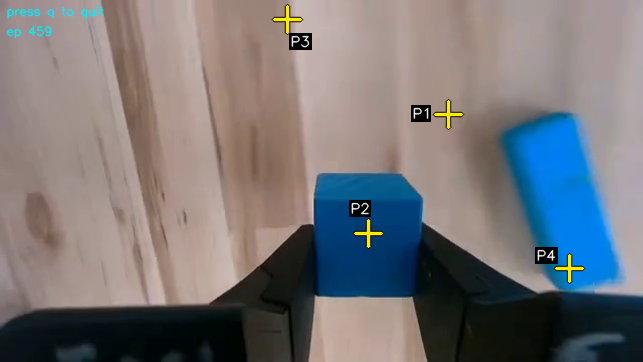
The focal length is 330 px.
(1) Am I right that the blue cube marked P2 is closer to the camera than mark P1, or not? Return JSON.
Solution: {"value": true}
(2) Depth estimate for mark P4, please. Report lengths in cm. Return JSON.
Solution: {"value_cm": 13.9}
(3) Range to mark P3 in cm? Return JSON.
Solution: {"value_cm": 14.2}
